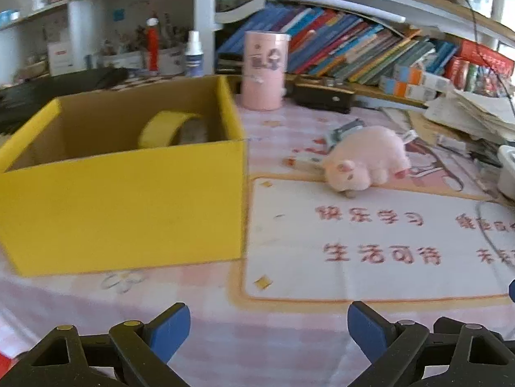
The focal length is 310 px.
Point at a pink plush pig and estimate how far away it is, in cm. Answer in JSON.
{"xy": [367, 163], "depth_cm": 35.1}
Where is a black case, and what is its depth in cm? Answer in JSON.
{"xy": [324, 94], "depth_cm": 61.1}
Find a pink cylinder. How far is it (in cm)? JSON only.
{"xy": [264, 69], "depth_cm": 54.0}
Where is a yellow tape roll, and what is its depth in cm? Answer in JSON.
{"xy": [169, 129], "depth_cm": 32.4}
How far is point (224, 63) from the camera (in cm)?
67.5
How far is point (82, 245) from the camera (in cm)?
23.3
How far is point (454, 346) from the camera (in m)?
0.080
